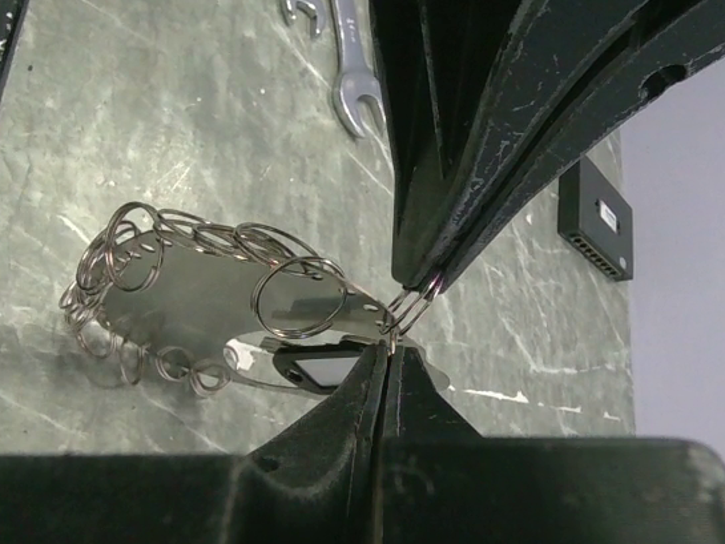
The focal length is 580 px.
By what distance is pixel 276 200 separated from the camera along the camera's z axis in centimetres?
34.1

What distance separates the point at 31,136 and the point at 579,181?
0.52 meters

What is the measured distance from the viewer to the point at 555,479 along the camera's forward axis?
3.1 cm

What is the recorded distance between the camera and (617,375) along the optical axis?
0.67m

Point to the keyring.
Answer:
(141, 305)

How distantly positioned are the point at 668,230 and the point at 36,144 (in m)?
0.72

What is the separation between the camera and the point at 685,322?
0.68 meters

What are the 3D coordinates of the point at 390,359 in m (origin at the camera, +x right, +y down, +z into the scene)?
(0.007, 0.020, 0.132)

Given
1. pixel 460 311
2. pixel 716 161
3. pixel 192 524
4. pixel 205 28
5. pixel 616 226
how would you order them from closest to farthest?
pixel 192 524
pixel 205 28
pixel 460 311
pixel 616 226
pixel 716 161

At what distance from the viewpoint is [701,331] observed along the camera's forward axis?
2.192ft

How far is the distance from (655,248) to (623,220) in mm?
86

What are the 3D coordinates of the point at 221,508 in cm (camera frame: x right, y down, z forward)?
(-0.8, 1.4, 3.3)

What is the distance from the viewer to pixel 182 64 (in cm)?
31.1

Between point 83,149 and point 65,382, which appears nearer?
point 65,382

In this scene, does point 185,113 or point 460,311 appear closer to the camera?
point 185,113

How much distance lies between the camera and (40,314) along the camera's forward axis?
0.802 ft

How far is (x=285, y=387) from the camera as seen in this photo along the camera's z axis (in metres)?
0.30

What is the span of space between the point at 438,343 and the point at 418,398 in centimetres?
33.0
